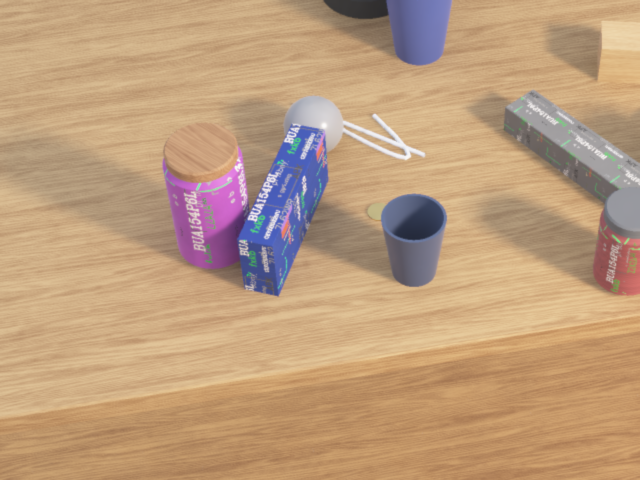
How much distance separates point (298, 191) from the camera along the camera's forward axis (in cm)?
143.3

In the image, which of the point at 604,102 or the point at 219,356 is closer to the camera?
the point at 219,356

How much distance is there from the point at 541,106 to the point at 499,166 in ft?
0.275

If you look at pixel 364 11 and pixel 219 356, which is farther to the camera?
pixel 364 11

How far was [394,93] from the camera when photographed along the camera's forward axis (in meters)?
1.636

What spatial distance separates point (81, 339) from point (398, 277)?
13.13 inches

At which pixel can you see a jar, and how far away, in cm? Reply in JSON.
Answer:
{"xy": [206, 193], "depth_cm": 137.6}

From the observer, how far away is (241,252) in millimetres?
1403

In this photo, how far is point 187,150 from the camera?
138.1 cm

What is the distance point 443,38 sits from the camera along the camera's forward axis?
165.1 centimetres

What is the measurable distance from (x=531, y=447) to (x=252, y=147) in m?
0.787

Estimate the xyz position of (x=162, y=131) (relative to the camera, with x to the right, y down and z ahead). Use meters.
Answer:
(-0.184, -0.127, 1.614)

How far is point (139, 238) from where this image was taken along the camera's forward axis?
59.24 inches

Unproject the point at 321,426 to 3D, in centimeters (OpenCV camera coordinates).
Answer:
(0.2, 29.2, 216.1)

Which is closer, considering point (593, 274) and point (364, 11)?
point (593, 274)

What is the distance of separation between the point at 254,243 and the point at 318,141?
0.508 ft

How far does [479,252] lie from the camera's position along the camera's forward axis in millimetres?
1465

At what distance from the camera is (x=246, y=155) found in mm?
1581
